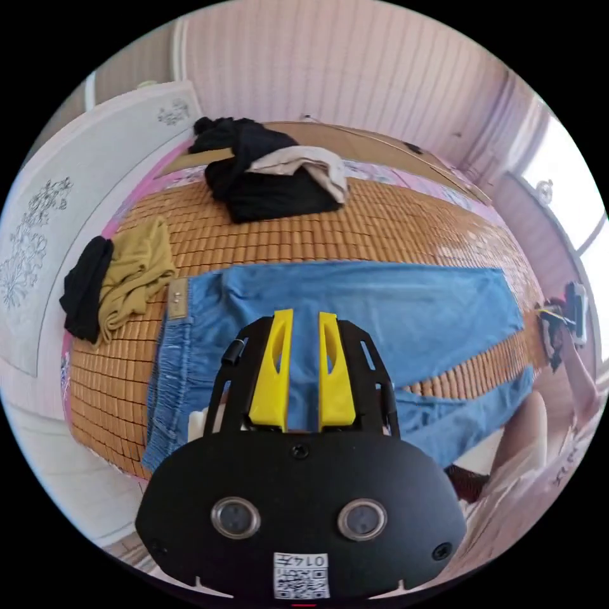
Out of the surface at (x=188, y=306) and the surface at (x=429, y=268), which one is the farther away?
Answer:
the surface at (x=429, y=268)
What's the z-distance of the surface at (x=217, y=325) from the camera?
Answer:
0.277 meters
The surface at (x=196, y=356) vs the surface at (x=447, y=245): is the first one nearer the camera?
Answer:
yes
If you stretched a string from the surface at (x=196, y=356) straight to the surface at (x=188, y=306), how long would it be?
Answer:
0.097 meters
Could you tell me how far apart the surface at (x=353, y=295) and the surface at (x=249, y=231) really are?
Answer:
0.274 meters
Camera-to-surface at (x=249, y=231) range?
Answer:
0.379 meters
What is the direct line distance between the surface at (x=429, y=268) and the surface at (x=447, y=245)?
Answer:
0.187 meters
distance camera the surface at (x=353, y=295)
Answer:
0.330 meters
